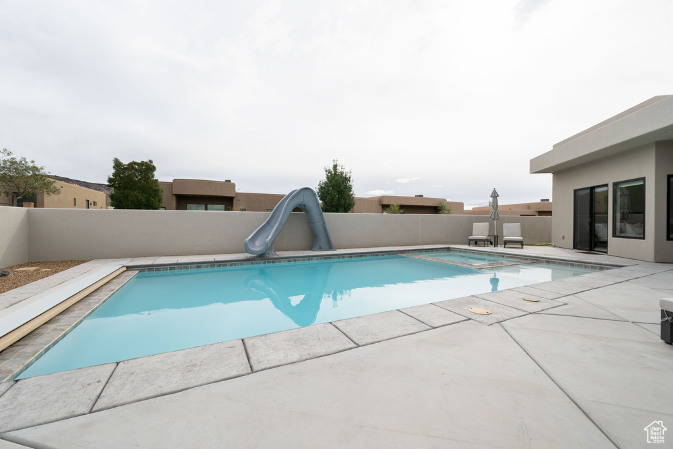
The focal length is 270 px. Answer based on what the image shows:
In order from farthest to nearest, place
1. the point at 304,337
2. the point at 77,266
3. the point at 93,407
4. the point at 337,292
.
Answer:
the point at 77,266 → the point at 337,292 → the point at 304,337 → the point at 93,407

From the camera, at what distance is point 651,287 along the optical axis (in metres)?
4.31

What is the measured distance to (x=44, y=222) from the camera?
7.02 meters

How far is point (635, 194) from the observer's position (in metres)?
7.59

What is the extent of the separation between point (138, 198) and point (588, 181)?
2825 centimetres

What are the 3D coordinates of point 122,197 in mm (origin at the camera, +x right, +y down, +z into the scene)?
(-18212, -2294, 23328)

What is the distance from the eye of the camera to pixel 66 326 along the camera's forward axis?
2951mm

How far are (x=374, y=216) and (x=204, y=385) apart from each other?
1001 cm

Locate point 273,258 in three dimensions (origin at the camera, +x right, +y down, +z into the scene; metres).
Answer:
(-1.86, 1.00, 8.02)

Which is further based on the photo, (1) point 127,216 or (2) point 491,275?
(1) point 127,216

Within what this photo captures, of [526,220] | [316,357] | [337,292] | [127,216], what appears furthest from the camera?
[526,220]

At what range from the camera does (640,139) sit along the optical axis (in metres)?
6.78

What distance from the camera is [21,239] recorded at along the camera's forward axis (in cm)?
662

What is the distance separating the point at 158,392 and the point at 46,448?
48 centimetres

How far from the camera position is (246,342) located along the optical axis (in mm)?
2408

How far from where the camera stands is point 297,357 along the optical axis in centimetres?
210

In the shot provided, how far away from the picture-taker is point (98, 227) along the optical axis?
7500mm

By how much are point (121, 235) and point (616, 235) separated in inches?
569

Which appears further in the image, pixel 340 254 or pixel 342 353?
pixel 340 254

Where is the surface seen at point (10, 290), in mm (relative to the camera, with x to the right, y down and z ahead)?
(-4712, 960, 3965)

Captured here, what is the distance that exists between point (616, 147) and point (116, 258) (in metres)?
14.1

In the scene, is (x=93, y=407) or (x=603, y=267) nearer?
(x=93, y=407)

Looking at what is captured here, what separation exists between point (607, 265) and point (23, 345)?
10.3 meters
